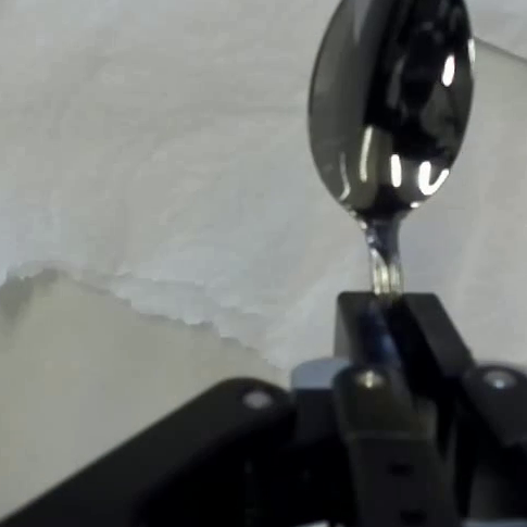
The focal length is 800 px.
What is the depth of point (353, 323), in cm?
15.3
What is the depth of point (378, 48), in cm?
15.8
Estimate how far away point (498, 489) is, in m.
0.11
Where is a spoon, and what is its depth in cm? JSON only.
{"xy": [393, 80], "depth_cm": 15.9}
